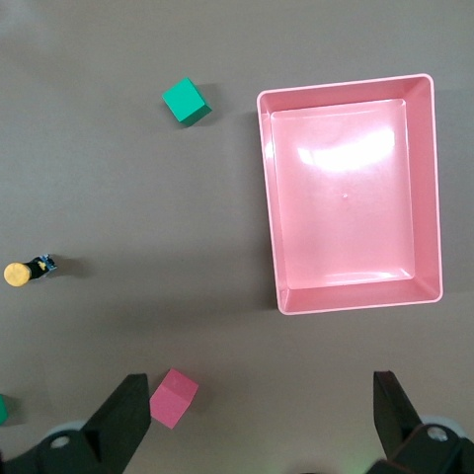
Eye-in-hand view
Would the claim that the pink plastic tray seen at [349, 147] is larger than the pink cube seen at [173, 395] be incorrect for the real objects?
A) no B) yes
A
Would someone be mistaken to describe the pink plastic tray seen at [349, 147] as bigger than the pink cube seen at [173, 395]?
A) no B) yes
A
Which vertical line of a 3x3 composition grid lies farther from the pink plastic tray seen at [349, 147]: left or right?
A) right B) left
B
